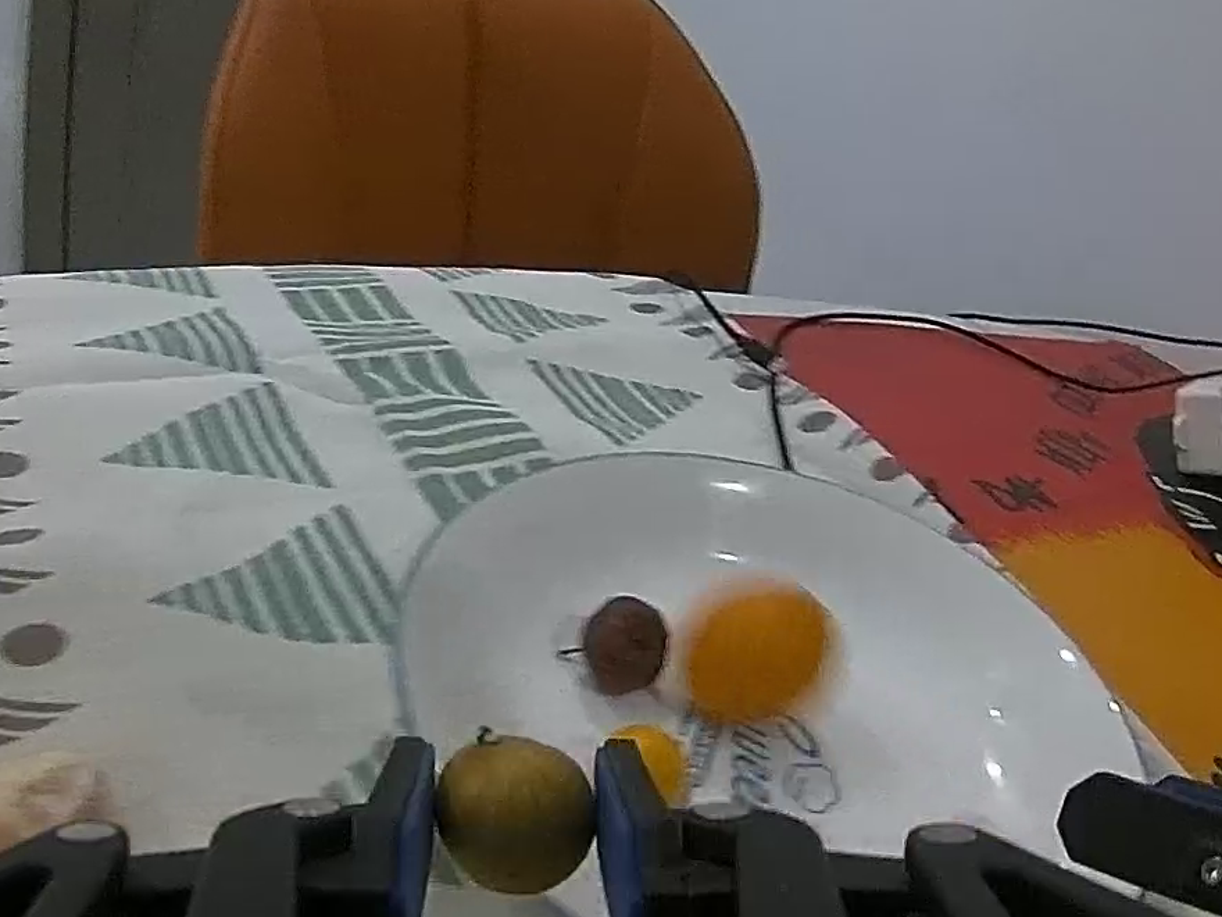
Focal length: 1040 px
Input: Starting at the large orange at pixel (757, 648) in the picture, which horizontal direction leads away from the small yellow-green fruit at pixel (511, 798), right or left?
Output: right
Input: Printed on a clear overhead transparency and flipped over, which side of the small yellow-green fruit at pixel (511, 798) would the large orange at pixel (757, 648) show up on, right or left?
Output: left
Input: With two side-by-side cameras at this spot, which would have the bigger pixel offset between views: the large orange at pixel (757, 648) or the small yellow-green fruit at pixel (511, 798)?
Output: the small yellow-green fruit
